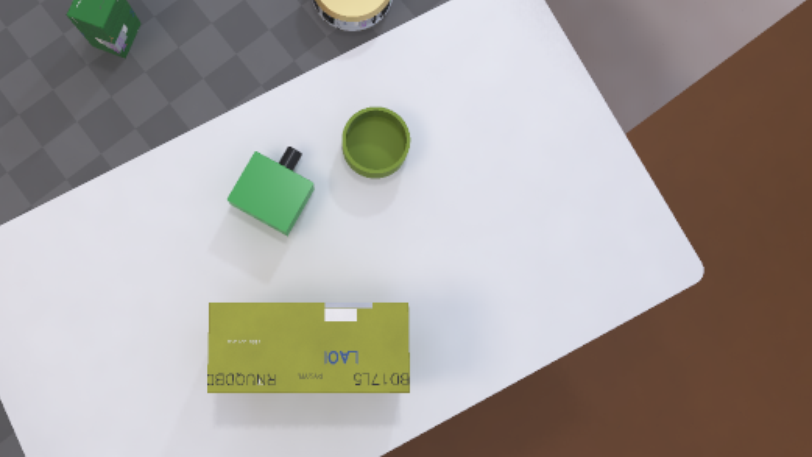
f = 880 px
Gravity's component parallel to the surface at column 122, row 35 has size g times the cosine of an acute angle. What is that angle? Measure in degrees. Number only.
0
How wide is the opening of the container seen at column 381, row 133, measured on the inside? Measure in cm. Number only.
6.0
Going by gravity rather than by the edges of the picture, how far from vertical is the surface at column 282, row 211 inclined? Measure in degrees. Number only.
90
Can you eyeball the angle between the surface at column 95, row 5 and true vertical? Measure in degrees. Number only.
90
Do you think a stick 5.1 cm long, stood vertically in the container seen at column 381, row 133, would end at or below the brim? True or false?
False
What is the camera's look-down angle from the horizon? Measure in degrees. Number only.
82
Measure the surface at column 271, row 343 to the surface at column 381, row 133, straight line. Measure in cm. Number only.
25.8
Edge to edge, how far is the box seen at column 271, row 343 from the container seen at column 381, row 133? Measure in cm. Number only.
12.9
